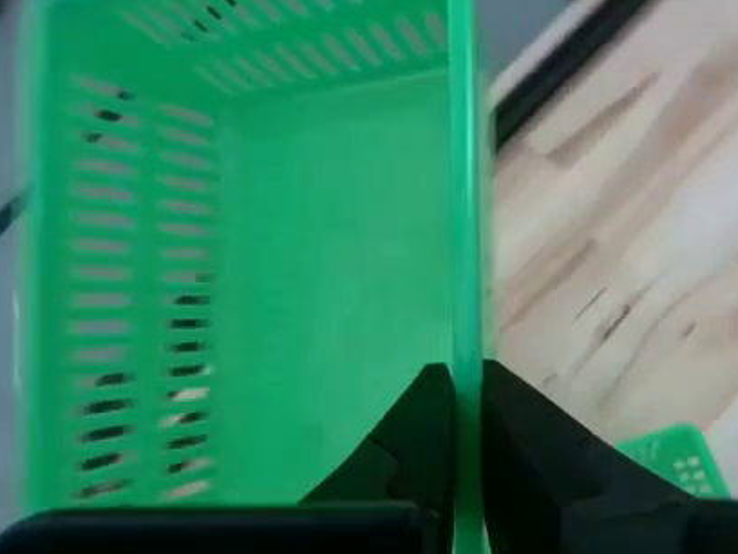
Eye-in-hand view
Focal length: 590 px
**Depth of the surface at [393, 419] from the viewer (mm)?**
80

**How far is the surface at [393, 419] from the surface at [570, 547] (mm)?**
31

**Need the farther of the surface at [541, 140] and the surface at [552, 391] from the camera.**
surface at [541, 140]

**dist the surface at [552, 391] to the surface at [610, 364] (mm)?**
40

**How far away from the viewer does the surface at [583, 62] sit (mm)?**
433

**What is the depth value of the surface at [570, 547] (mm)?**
54

